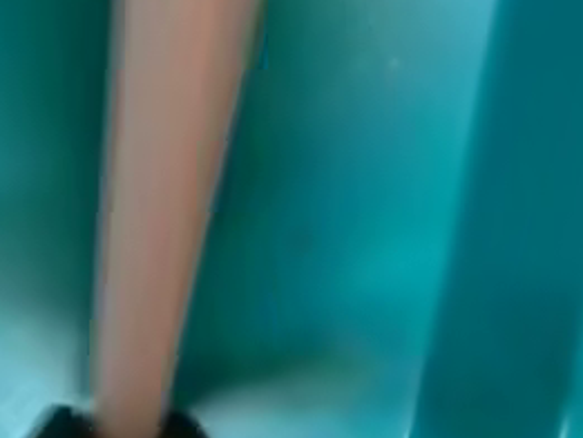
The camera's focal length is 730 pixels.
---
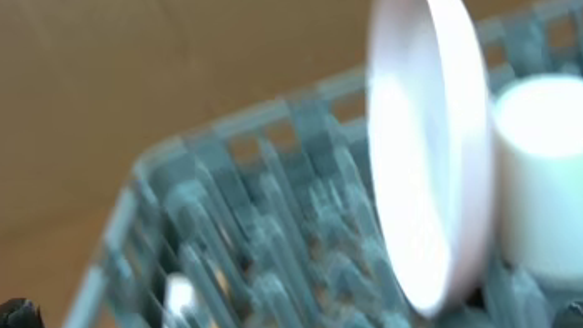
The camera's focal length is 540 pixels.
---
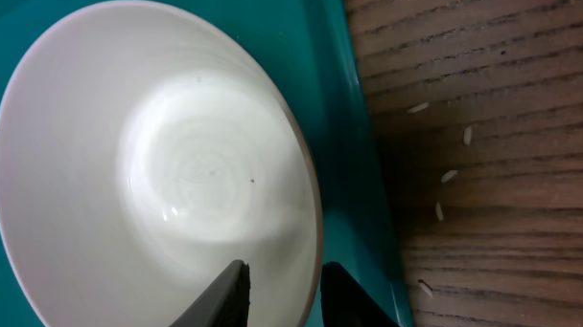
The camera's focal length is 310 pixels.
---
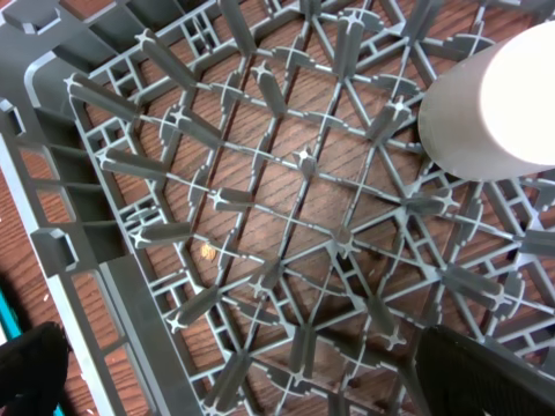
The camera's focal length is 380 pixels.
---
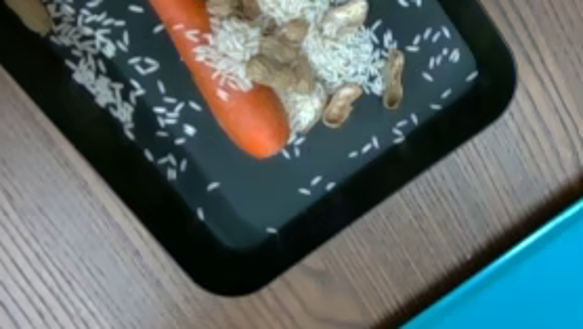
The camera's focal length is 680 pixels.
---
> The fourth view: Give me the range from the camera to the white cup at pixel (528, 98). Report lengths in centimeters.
approx. 16.7 centimetres
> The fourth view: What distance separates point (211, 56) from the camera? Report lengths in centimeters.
approx. 28.3 centimetres
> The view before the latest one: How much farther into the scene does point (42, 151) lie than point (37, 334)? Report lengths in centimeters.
approx. 16.8 centimetres
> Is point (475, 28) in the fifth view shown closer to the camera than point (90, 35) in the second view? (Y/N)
Y
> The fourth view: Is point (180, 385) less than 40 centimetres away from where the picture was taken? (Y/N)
Y
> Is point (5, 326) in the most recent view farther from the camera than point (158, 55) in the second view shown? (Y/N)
N
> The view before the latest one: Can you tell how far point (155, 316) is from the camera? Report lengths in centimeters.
approx. 28.0 centimetres
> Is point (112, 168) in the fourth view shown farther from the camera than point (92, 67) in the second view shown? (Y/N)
N
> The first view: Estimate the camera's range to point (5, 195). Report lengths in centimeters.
approx. 9.2 centimetres
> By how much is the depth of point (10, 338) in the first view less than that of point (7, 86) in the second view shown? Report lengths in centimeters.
51.1 centimetres
